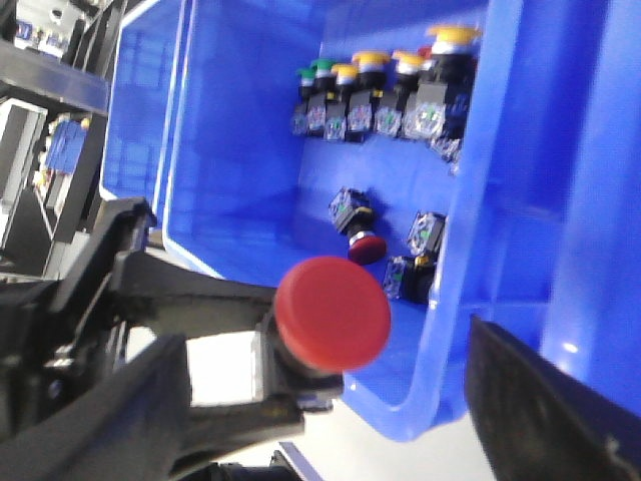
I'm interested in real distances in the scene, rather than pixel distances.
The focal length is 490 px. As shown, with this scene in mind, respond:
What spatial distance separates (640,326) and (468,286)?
60 mm

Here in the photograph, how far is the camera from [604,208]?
15.8cm

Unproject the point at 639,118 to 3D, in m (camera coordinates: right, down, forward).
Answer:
(0.099, -0.034, 0.153)

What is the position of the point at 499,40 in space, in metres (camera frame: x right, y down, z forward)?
(0.072, -0.075, 0.198)

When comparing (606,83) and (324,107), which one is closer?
(606,83)

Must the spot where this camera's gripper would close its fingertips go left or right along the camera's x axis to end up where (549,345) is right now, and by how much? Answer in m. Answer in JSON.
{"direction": "right", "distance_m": 0.075}

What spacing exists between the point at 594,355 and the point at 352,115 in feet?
1.24

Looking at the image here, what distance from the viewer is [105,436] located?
7.6 centimetres

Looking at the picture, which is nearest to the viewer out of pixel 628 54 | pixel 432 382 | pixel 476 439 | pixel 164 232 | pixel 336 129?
pixel 628 54

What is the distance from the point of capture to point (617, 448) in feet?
0.22

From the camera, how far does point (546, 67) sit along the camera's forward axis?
0.20 meters

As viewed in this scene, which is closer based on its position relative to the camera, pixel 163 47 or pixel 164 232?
pixel 164 232

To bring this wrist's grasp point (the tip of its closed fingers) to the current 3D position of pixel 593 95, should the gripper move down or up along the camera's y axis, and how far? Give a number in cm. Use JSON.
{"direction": "up", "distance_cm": 7.6}

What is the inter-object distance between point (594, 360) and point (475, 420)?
0.07 metres

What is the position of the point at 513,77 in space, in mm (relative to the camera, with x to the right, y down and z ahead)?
(76, -59, 193)

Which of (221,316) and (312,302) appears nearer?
(312,302)

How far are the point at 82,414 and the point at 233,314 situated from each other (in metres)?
0.13

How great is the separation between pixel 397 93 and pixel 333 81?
0.11m

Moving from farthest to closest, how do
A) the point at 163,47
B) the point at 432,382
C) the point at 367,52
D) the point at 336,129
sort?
the point at 163,47 > the point at 336,129 > the point at 367,52 > the point at 432,382

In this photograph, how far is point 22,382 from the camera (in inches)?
6.56

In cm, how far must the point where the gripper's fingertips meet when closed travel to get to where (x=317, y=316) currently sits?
4.1

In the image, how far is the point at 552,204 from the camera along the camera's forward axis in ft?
0.69

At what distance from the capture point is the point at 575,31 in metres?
0.20

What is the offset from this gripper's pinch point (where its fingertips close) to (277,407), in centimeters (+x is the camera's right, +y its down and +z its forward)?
(-1.8, 3.3, 6.5)

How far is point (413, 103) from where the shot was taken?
429 mm

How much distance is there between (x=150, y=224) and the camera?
0.25 m

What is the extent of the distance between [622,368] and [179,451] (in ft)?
0.48
